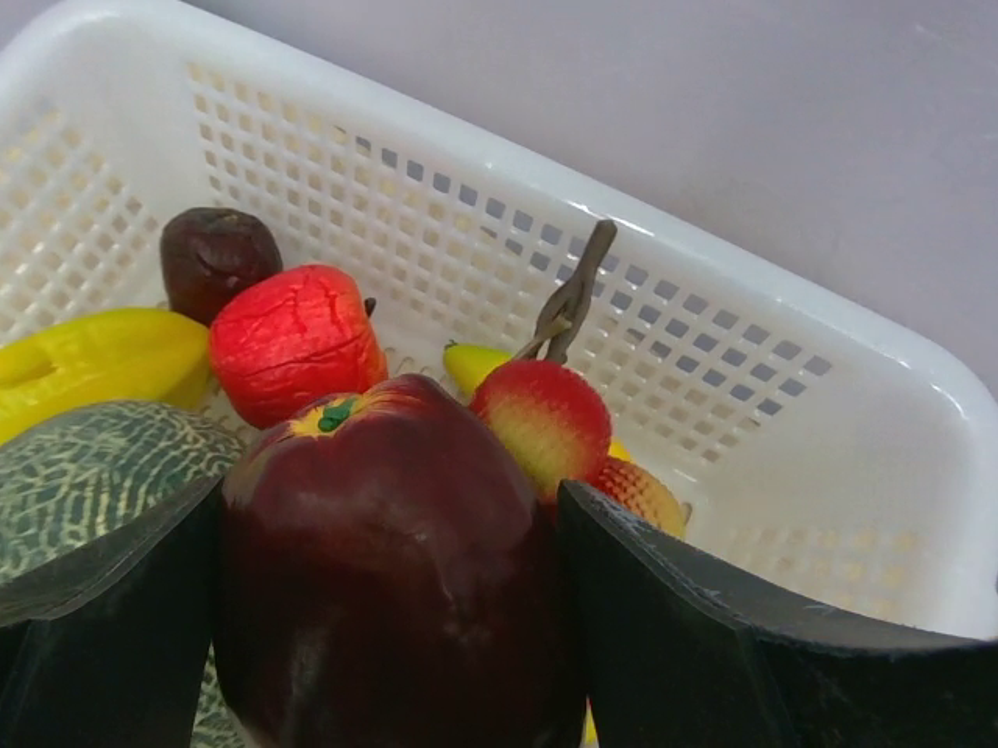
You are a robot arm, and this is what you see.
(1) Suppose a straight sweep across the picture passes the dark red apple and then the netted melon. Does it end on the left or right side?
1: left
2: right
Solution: 1
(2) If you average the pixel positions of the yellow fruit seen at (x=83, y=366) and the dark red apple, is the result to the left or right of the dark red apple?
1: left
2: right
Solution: 1
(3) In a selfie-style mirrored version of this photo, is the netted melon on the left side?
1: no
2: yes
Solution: 1
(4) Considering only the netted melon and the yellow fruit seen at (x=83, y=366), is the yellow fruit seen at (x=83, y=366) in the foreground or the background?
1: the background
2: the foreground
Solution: 1
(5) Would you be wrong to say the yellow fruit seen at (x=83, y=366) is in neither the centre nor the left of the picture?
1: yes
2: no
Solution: 1
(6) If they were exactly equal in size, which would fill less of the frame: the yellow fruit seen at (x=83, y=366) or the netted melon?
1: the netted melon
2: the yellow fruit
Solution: 2
